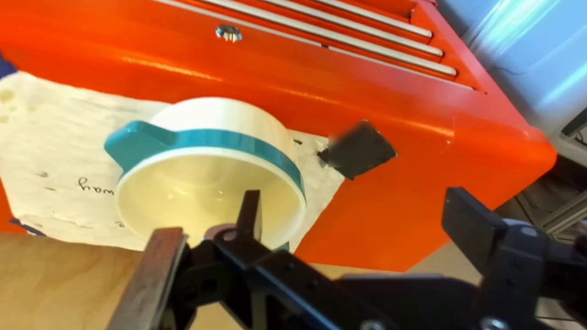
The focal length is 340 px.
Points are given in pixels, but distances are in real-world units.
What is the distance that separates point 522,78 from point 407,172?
12.07 inches

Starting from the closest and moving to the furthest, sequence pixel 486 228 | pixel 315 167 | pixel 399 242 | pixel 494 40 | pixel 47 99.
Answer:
pixel 486 228 < pixel 47 99 < pixel 315 167 < pixel 399 242 < pixel 494 40

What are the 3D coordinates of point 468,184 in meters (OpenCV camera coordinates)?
(0.163, 0.016, 0.317)

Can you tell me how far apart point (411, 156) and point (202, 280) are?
8.75 inches

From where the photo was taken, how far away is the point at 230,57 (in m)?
0.238

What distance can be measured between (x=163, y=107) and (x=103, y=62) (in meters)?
0.045

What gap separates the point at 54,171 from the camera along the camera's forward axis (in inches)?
10.82

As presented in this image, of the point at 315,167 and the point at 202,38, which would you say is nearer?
the point at 202,38

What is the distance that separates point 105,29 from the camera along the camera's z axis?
218 mm

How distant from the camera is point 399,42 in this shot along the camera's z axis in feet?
1.339

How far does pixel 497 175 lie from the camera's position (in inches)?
12.16

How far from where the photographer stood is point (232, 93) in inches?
9.17

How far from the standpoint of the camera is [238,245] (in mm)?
109

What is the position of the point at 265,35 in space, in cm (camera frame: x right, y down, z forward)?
(-2.4, -10.6, 27.3)

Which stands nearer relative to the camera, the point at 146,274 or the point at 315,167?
the point at 146,274

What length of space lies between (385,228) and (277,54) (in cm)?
22.1

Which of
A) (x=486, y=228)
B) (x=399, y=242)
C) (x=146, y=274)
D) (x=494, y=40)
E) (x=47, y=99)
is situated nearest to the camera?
(x=146, y=274)

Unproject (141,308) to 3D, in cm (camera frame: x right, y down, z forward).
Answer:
(-3.7, 3.5, 8.2)

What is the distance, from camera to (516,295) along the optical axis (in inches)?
3.14

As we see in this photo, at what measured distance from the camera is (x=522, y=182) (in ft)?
1.039

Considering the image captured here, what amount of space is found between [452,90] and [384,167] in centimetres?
10.2

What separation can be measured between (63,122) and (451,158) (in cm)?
30.4

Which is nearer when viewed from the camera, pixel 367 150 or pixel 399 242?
pixel 367 150
